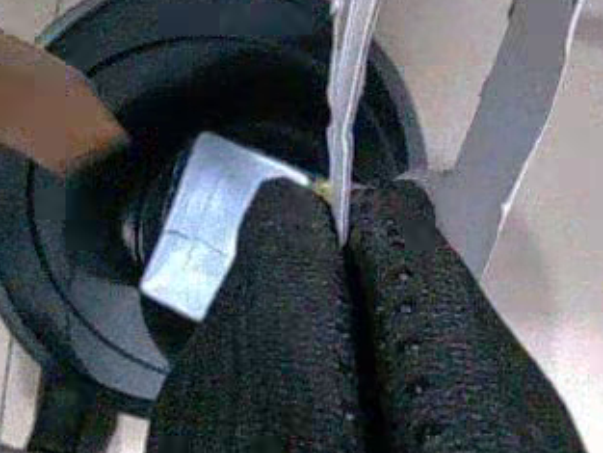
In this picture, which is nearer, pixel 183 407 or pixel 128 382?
pixel 183 407

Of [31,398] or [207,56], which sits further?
[31,398]

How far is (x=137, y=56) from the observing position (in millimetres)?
519

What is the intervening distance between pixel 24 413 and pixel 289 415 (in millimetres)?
691

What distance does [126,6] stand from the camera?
1.516ft

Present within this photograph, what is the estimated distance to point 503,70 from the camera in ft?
0.377

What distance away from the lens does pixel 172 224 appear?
62.7cm

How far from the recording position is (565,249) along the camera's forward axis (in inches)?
26.88

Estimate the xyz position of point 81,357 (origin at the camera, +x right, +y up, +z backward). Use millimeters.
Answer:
(-123, -73, -443)

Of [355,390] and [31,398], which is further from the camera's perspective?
[31,398]

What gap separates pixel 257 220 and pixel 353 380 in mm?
23

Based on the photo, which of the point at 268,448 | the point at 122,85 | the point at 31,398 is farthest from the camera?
the point at 31,398

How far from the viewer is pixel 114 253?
61.5 centimetres

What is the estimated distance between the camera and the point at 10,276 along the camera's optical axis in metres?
0.443

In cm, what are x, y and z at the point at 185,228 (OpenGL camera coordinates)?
(-9.2, -0.1, -62.6)

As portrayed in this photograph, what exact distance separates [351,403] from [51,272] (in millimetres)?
461

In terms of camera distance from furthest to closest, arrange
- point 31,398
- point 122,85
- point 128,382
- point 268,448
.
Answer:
point 31,398, point 122,85, point 128,382, point 268,448

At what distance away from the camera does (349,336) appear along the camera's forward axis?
0.220ft

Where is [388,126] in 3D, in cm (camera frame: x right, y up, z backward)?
(5.2, 5.9, -45.6)

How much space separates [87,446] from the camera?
0.646 meters

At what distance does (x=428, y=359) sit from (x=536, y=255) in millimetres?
648

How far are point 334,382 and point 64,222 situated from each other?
499 mm
